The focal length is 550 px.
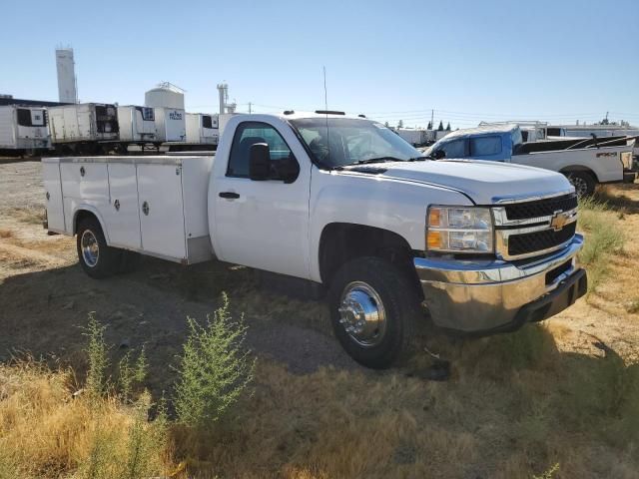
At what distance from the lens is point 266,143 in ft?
16.2

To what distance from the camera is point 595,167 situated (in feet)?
41.8

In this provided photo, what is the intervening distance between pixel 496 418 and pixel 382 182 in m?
1.80

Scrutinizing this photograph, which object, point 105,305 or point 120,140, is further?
point 120,140

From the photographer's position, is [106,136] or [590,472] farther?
[106,136]

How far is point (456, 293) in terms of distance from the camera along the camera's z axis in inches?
141

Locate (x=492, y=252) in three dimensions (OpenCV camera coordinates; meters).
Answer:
(1.15, 0.09, 3.62)

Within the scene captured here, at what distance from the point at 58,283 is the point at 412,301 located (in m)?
4.75

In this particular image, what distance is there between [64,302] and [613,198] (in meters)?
13.2

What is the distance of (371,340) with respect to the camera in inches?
166

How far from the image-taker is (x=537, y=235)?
3.88 meters

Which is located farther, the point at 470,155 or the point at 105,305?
the point at 470,155

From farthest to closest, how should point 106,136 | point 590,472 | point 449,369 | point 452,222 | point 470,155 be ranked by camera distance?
point 106,136
point 470,155
point 449,369
point 452,222
point 590,472

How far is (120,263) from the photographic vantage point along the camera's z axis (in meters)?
6.91

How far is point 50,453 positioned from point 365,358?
2229mm

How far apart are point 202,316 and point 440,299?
277 centimetres

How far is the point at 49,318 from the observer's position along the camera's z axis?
5.54 meters

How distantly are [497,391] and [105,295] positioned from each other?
4.43 m

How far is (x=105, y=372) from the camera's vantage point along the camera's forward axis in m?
4.29

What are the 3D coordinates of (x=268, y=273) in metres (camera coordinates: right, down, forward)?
(-0.48, 0.32, 5.12)

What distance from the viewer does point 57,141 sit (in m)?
31.3

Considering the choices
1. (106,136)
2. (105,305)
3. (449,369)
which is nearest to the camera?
(449,369)

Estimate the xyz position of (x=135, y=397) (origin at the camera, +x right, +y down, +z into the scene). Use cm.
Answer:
(-132, 113, 390)
